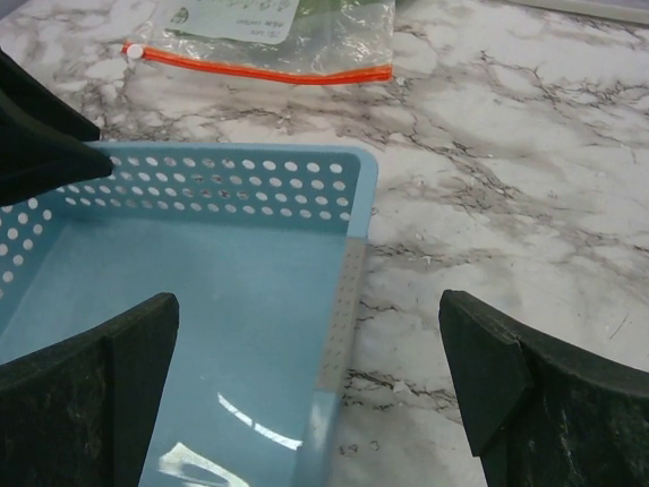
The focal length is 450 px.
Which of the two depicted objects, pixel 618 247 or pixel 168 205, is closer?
pixel 618 247

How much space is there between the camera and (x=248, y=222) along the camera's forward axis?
33.3cm

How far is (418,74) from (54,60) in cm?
44.4

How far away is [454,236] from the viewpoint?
31.8cm

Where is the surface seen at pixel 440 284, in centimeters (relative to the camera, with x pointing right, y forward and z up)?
(7.8, 30.1, -2.8)

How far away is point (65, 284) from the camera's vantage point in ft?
1.125

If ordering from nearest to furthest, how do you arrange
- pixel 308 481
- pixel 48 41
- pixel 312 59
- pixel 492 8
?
1. pixel 308 481
2. pixel 312 59
3. pixel 492 8
4. pixel 48 41

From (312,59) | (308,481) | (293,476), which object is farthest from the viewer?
(312,59)

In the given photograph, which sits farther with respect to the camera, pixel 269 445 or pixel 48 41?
pixel 48 41

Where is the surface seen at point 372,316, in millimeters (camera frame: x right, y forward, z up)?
(32, 297, -49)

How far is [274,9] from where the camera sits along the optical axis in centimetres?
41.8

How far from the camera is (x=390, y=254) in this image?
32.0cm

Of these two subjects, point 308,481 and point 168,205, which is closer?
point 308,481

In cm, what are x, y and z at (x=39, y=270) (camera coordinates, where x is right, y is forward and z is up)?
(-22.8, 35.4, -2.1)

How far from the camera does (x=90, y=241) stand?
0.361 m

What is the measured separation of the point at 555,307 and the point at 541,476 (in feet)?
0.734

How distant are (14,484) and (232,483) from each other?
20.6cm

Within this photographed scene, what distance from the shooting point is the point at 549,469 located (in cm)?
7.8

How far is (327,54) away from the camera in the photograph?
386 millimetres

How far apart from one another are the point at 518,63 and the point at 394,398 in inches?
12.57

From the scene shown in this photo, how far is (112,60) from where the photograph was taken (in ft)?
1.717

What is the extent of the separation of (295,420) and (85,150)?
0.723 ft

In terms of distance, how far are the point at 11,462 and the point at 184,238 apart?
28.3 cm
